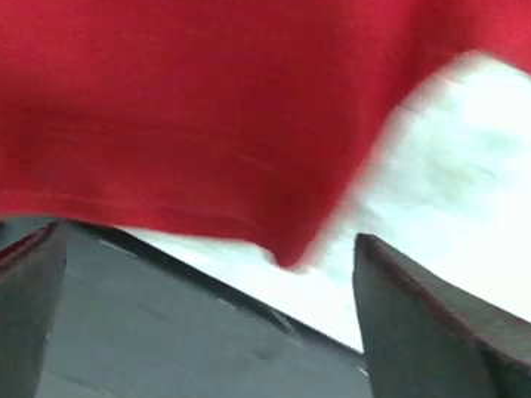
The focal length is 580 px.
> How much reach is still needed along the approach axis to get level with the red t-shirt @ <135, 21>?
3.0 cm
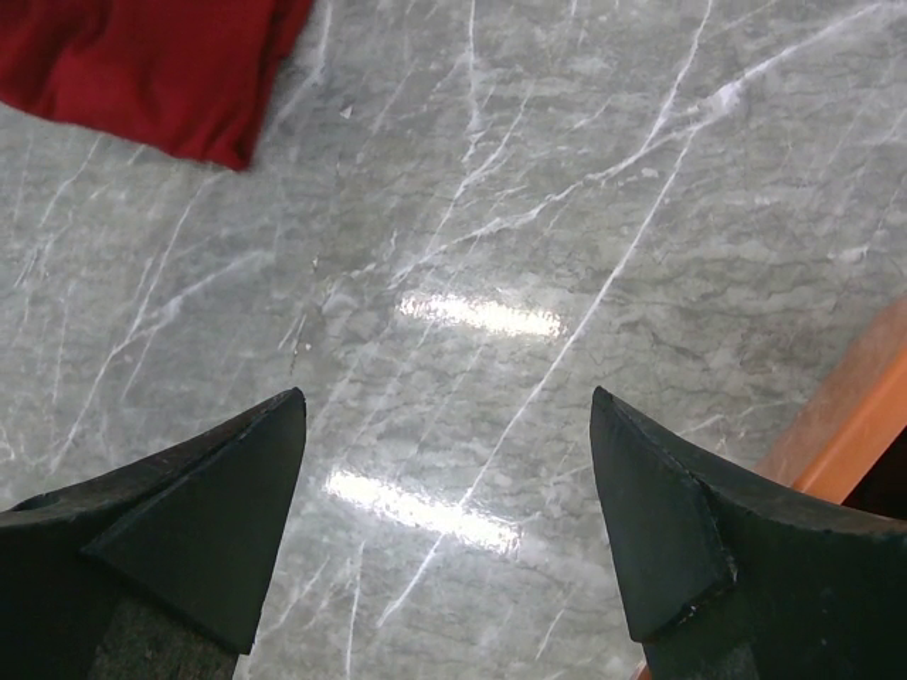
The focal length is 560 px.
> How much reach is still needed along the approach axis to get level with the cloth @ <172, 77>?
31.7 cm
